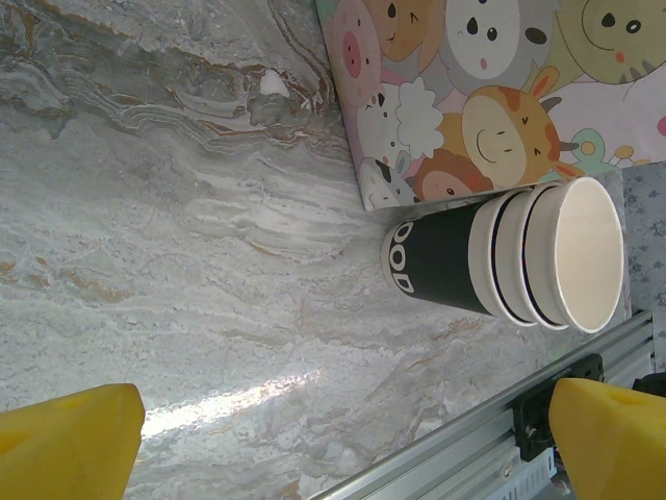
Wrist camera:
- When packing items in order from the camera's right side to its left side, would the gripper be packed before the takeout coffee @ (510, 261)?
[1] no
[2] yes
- [1] no
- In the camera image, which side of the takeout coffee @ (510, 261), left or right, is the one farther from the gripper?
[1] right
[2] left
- [1] right
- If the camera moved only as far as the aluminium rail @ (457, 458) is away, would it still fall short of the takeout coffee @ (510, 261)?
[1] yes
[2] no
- [2] no
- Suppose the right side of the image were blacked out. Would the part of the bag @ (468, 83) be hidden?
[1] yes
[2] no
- [1] yes
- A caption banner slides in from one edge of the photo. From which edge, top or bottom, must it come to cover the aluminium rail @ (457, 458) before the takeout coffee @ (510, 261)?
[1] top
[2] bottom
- [2] bottom
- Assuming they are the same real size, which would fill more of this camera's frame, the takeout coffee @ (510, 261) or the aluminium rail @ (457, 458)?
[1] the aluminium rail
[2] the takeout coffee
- [2] the takeout coffee
